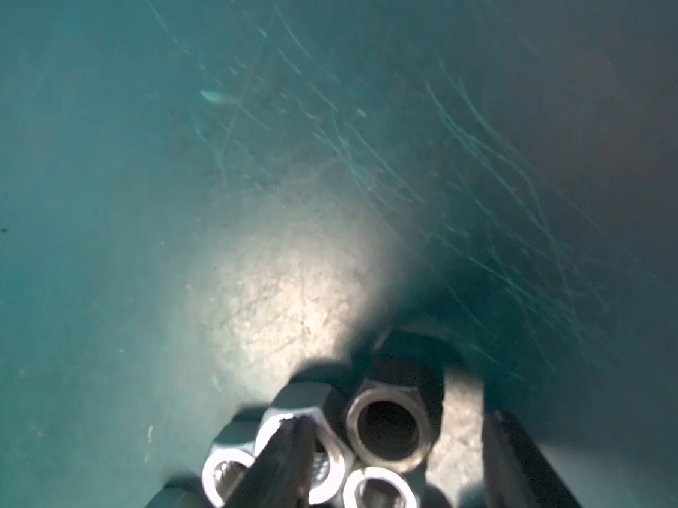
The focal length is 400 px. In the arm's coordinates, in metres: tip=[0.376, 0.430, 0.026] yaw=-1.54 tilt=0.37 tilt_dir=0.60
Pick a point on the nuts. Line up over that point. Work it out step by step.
Nuts: at (386, 430)
Spot straight below the gripper: (388, 456)
Error right in the image ≈ -0.001 m
Error up in the image ≈ 0.005 m
Image right, in the arm's axes = (cos(yaw), sin(yaw)) = (cos(-1.54), sin(-1.54)) = (0.031, -1.000)
Image up, in the arm's axes = (-sin(yaw), cos(yaw)) = (1.000, 0.031)
Move = error right × image right + error up × image up = -0.001 × (0.031, -1.000) + 0.005 × (1.000, 0.031) = (0.005, 0.001) m
New position = tip + move = (0.376, 0.430) + (0.005, 0.001) = (0.381, 0.431) m
Length of the move = √(0.005² + 0.001²) = 0.005 m
Lined up before moving (within 0.02 m)? 0.005 < 0.02, so yes
